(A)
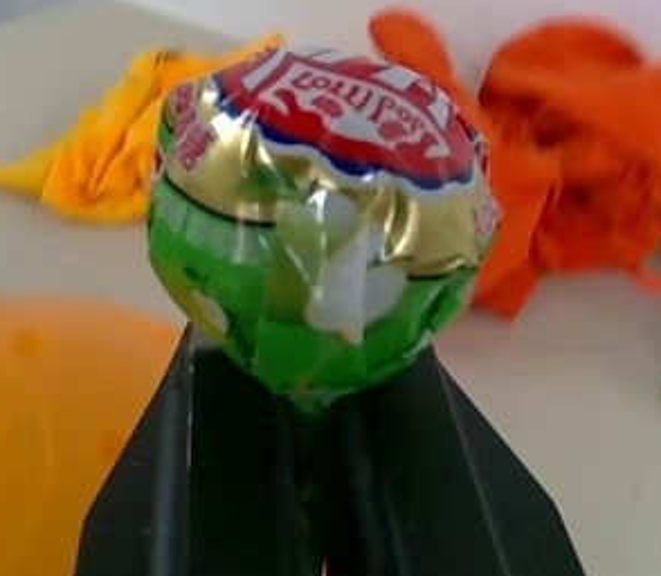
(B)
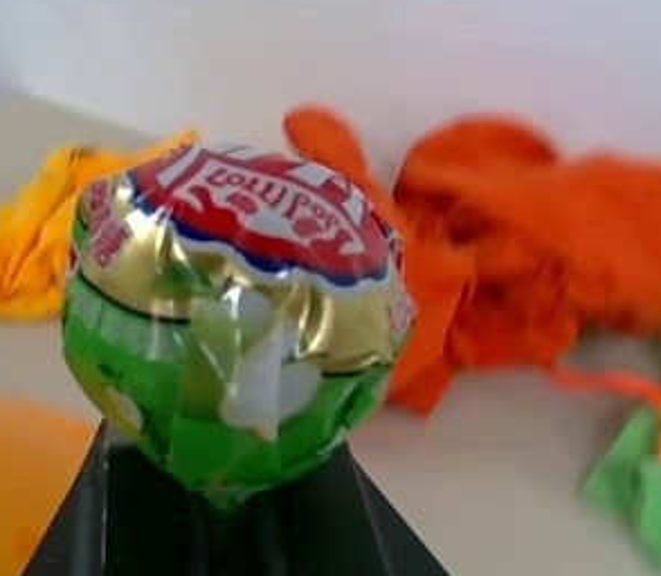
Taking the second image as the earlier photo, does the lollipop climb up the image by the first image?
yes

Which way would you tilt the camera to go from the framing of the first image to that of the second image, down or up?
up

